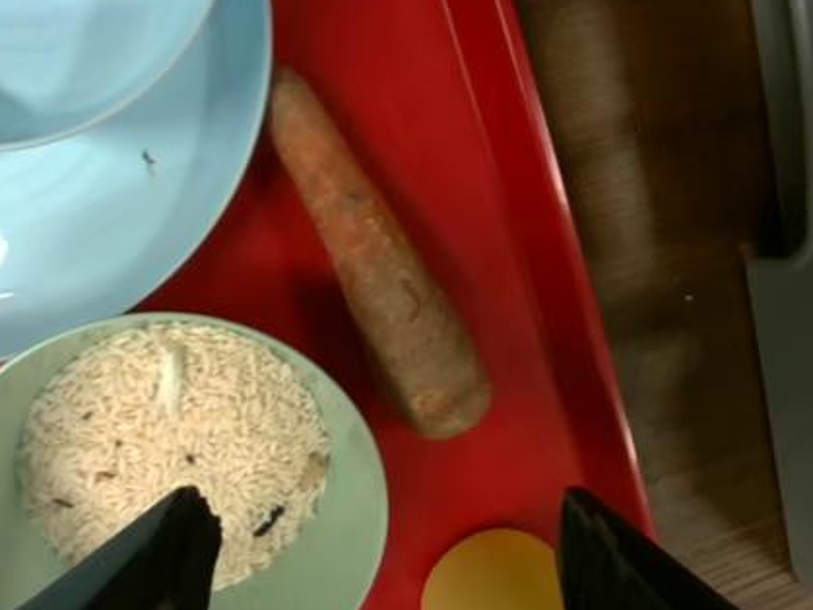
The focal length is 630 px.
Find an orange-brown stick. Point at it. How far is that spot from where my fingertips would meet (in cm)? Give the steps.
Where the fingertips would meet: at (380, 520), depth ≈ 9.5 cm
Orange-brown stick: at (422, 350), depth ≈ 18.8 cm
Ahead = object depth − fingertip depth = 18.8 − 9.5 = 9.3 cm
Right of the fingertips ≈ 1.1 cm
Down from the fingertips ≈ -1.8 cm
Straight-line distance = √(ahead² + right² + down²) = √(9.3² + 1.1² + (-1.8)²) = 9.5 cm
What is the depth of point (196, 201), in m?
0.18
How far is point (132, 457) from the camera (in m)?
0.19
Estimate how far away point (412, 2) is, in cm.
19.8
